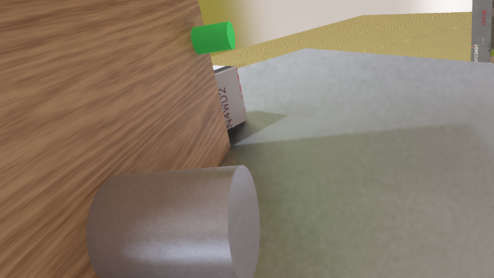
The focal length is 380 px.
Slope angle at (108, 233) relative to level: 59°
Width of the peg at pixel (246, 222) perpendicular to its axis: 0.037 m
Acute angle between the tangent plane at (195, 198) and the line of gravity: 58°
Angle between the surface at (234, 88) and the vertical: 0°
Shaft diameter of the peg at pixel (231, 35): 0.016 m
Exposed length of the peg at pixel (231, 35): 0.021 m
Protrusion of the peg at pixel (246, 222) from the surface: 0.045 m
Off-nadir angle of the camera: 68°
